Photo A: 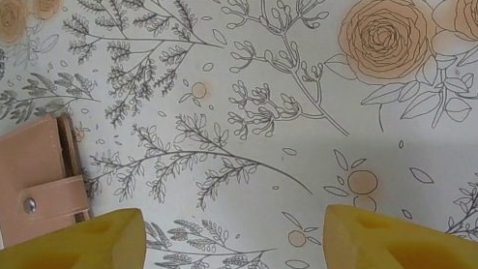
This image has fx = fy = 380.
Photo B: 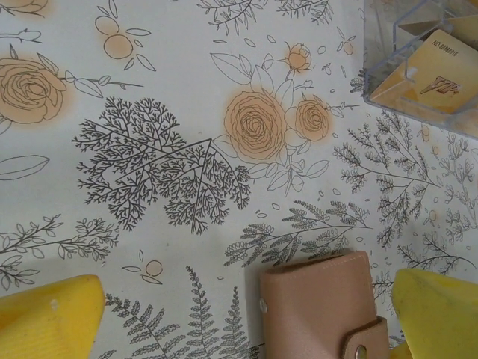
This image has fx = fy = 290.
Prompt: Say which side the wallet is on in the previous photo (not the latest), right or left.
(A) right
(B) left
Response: B

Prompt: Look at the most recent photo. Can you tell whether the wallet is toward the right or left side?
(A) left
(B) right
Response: B

